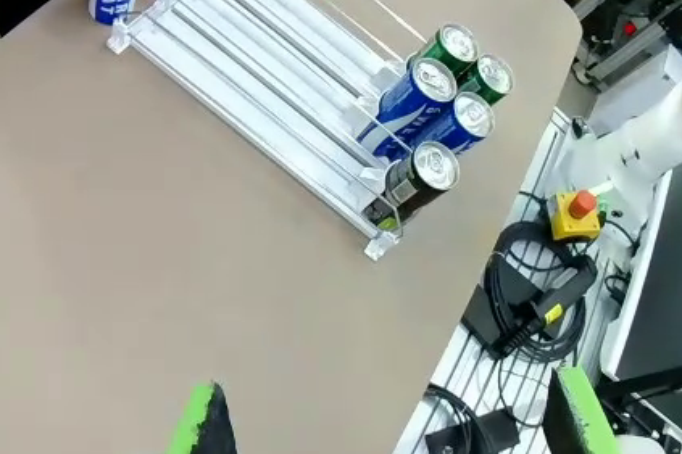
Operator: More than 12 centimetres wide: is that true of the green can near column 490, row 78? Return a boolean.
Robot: False
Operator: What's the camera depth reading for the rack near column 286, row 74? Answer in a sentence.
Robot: The distance between the lens and the rack near column 286, row 74 is 65.6 centimetres.
